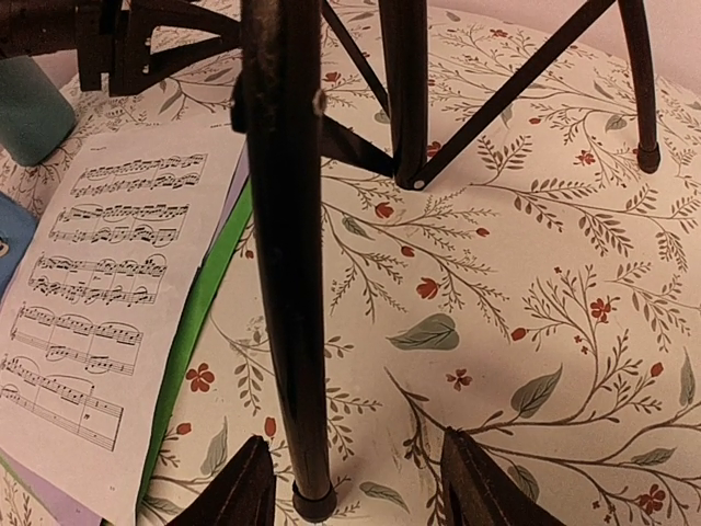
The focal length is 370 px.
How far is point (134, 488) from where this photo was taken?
0.481 feet

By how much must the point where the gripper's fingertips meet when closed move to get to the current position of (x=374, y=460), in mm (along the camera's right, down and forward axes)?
(8, 38, 58)

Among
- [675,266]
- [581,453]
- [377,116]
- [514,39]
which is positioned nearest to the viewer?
[581,453]

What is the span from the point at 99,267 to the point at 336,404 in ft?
0.64

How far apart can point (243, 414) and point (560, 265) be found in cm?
18.4

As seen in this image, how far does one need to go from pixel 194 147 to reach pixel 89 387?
7.57 inches

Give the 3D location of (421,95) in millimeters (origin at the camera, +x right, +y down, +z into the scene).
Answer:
(30, -72, 150)

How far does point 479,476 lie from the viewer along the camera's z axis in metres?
0.07

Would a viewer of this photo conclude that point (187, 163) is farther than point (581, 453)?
Yes

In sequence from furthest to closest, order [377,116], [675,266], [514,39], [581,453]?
[514,39] > [377,116] > [675,266] > [581,453]

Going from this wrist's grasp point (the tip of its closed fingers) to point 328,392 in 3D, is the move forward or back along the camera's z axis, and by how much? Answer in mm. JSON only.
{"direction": "forward", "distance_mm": 77}

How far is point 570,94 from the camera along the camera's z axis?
0.824 feet

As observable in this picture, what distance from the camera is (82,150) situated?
301 mm

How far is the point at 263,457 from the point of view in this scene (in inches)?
3.56

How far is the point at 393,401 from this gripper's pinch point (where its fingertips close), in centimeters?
7.4

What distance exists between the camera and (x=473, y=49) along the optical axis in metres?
0.29

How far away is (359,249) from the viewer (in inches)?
8.12

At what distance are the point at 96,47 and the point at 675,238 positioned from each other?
36.6cm

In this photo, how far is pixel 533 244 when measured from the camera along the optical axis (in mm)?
192

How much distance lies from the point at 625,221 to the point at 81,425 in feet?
1.18

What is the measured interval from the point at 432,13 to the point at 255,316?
1.182ft

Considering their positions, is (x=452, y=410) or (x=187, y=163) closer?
(x=452, y=410)

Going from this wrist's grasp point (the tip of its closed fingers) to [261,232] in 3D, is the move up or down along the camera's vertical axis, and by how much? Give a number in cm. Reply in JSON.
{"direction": "up", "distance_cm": 5.7}

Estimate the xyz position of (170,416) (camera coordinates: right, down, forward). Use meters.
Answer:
(-0.097, 0.084, 0.172)

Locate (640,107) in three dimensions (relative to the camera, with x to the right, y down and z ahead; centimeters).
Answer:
(17.0, -9.0, 16.2)

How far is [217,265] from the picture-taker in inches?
8.36

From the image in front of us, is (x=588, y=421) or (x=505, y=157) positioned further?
(x=505, y=157)
